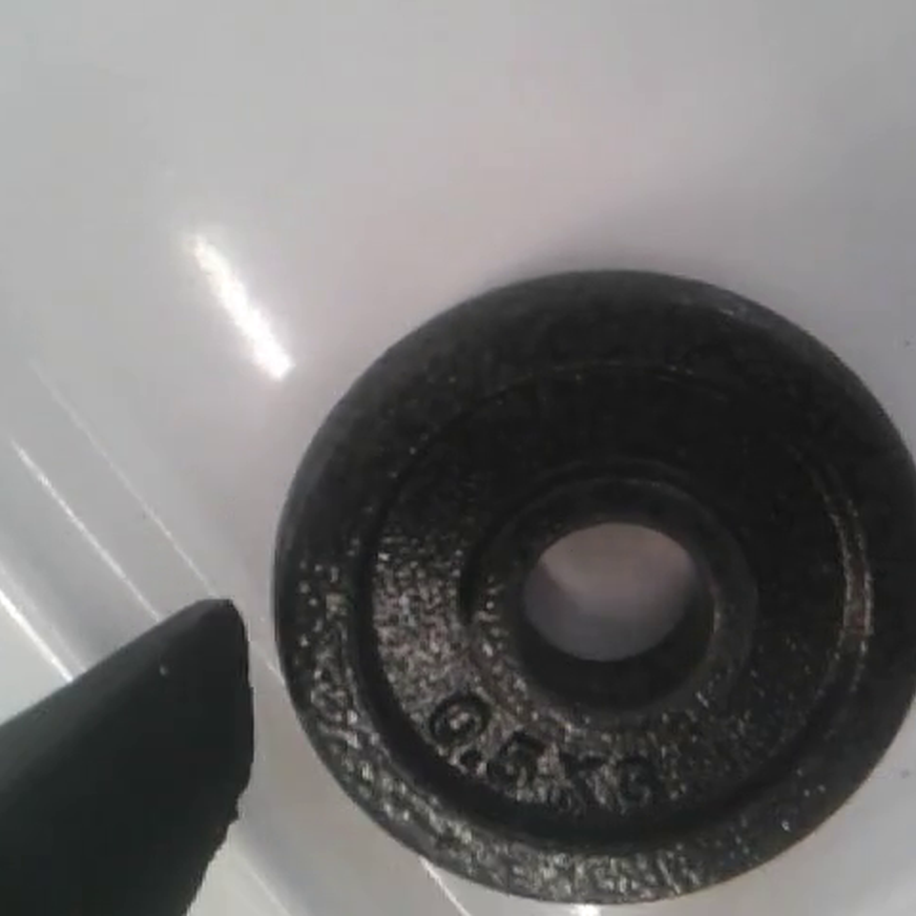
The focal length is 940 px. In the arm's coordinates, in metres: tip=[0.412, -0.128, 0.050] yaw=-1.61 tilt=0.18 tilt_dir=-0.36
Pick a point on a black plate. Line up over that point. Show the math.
Black plate: pixel (605, 582)
Spot straight below the gripper: (599, 594)
Error right in the picture: about 0.001 m
Error up in the picture: about 0.001 m
Picture right, in the arm's axes = (cos(yaw), sin(yaw)) = (cos(-1.61), sin(-1.61)) = (-0.039, -0.999)
Picture up, in the arm's axes = (-sin(yaw), cos(yaw)) = (0.999, -0.039)
Move = error right * picture right + error up * picture up = 0.001 * (-0.039, -0.999) + 0.001 * (0.999, -0.039) = (0.001, -0.001) m
Goal = tip + move = (0.412, -0.128) + (0.001, -0.001) = (0.413, -0.129) m
Distance to move = sqrt(0.001^2 + (-0.001)^2) = 0.001 m
Already lined up (within 0.02 m)? 0.001 < 0.02, so yes
